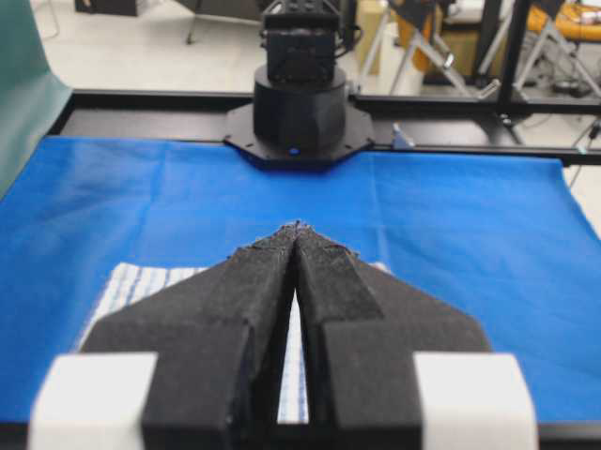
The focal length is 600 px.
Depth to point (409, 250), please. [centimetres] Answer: The estimated depth of point (409, 250) from the camera is 60.0 cm.
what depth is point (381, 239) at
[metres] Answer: The distance between the lens and point (381, 239) is 0.618 m.
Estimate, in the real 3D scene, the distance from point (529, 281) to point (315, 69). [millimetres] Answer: Point (315, 69) lies at a distance from point (529, 281) of about 640 mm.
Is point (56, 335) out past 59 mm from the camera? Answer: yes
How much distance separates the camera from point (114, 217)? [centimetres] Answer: Point (114, 217) lies at roughly 63.2 cm from the camera.
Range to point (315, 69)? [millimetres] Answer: Seen from the camera, point (315, 69) lies at a depth of 723 mm.
